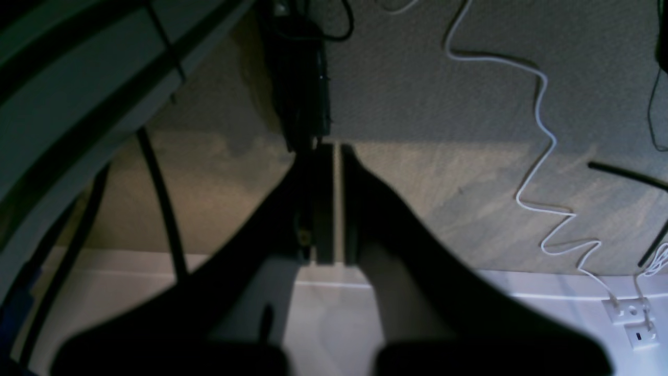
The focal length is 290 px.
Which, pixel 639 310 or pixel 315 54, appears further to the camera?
pixel 639 310

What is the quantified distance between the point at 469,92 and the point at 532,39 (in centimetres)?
11.7

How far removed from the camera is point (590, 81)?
0.500 meters

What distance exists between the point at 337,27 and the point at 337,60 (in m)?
0.049

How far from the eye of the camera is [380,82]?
1.675 ft

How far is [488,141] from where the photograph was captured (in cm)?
58.9

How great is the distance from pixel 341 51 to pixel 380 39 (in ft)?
0.214

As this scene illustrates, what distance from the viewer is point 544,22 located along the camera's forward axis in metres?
0.438

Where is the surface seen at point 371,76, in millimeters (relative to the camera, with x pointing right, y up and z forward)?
(67, 197, 505)

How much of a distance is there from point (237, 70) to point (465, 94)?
0.409m

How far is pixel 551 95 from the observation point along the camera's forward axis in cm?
51.9

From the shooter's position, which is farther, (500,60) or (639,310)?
(639,310)

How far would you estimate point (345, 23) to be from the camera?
1.482 ft

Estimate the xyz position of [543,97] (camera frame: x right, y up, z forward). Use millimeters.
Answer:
(385, 166, 523)

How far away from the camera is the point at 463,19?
1.444 feet

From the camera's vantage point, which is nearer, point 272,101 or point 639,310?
point 272,101

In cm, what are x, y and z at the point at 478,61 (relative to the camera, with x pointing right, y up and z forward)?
(24.5, 21.5, 48.3)

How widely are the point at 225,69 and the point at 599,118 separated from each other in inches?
27.77

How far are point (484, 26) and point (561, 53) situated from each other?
146mm

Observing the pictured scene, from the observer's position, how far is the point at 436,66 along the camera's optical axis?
490 millimetres

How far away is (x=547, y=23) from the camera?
1.444 feet
